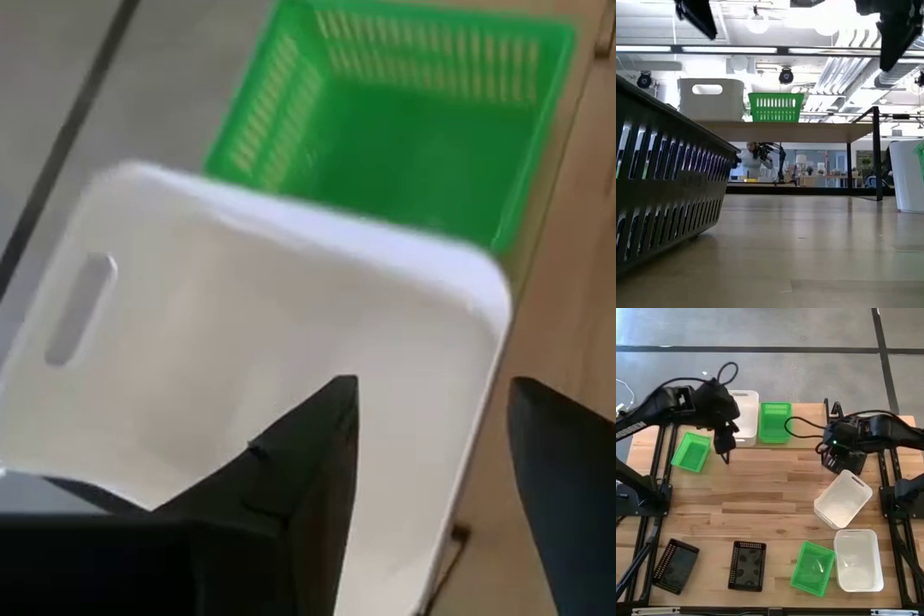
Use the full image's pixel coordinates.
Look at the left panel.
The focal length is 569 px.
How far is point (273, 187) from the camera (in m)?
0.323
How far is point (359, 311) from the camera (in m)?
0.300
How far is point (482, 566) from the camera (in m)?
0.389
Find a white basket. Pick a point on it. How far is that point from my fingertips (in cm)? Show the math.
Where the fingertips would meet: at (445, 405), depth: about 11.0 cm
White basket: at (249, 352), depth: about 30.8 cm
Forward = object depth - fingertip depth = 30.8 - 11.0 = 19.8 cm
Right of the fingertips: about -8.8 cm
Down from the fingertips: about 0.6 cm
Distance = sqrt(forward^2 + right^2 + down^2) = sqrt(19.8^2 + (-8.8)^2 + 0.6^2) = 21.7 cm
